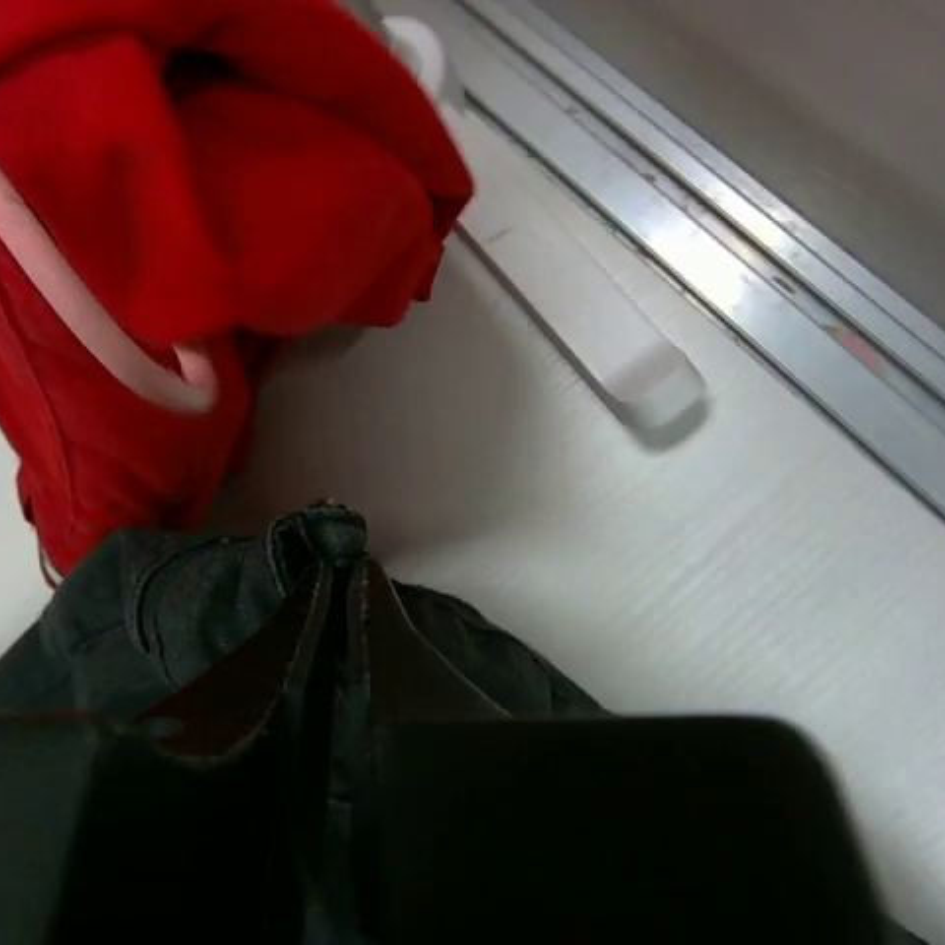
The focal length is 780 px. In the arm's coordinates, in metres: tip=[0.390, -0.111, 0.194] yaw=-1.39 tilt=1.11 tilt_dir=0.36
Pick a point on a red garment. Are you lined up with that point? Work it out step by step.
Red garment: at (193, 217)
Spot straight below the gripper: (516, 608)
Error right in the image ≈ -0.009 m
Error up in the image ≈ 0.057 m
Image right, in the arm's axes = (cos(yaw), sin(yaw)) = (cos(-1.39), sin(-1.39)) = (0.180, -0.984)
Image up, in the arm's axes = (-sin(yaw), cos(yaw)) = (0.984, 0.180)
Move = error right × image right + error up × image up = -0.009 × (0.180, -0.984) + 0.057 × (0.984, 0.180) = (0.054, 0.019) m
Goal = tip + move = (0.390, -0.111) + (0.054, 0.019) = (0.444, -0.092) m
Distance to move = √(0.054² + 0.019²) = 0.057 m
Lined up (within 0.02 m)? 0.057 ≥ 0.02, so no
